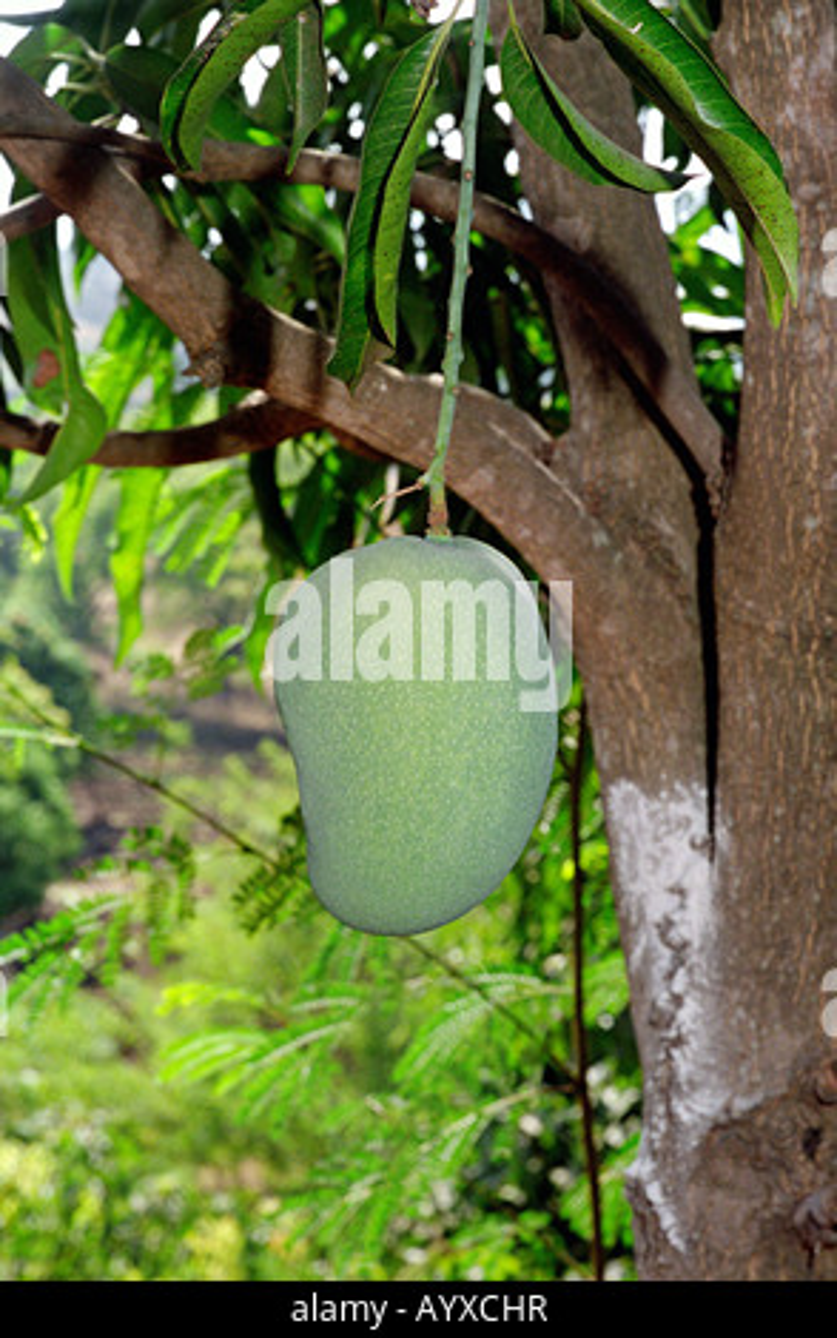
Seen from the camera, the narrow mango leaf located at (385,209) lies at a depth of 662 mm.
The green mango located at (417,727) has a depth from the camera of 614 mm.
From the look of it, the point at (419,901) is 626 mm from the camera.
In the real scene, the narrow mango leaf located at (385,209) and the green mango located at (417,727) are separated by 172 mm, point to point.
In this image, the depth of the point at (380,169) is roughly 670 mm.
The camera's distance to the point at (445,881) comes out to 625 mm.
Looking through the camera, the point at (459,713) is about 612 mm away.
